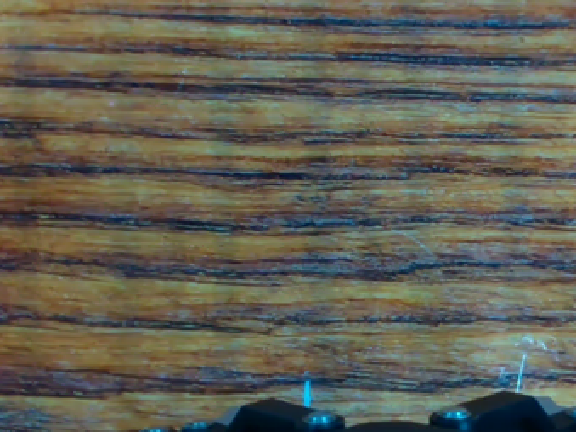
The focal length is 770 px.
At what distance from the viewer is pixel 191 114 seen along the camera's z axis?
32.4 cm

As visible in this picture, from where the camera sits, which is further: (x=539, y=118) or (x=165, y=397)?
(x=165, y=397)

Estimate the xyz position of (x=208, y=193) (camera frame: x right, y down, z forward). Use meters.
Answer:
(-0.033, -0.010, 0.324)

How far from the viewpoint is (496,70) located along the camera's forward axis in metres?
0.309

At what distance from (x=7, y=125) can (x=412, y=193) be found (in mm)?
168

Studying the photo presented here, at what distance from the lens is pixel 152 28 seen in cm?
32.6

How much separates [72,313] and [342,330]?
111 mm

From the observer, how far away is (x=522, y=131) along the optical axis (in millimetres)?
308

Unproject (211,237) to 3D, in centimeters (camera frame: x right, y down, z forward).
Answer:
(-3.1, 0.9, 32.5)

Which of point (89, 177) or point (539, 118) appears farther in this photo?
point (89, 177)

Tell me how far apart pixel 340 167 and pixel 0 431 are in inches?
6.96

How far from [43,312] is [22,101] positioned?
87mm

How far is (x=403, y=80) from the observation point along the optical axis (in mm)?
314

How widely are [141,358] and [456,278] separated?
13.4cm

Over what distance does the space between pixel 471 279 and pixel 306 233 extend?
0.071 meters

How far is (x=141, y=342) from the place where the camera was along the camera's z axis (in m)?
0.329

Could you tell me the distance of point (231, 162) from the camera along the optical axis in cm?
32.3

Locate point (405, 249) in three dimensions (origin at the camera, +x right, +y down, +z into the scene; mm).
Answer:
(48, 14, 315)

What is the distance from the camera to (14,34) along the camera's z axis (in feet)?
1.090

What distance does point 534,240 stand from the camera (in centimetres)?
30.8
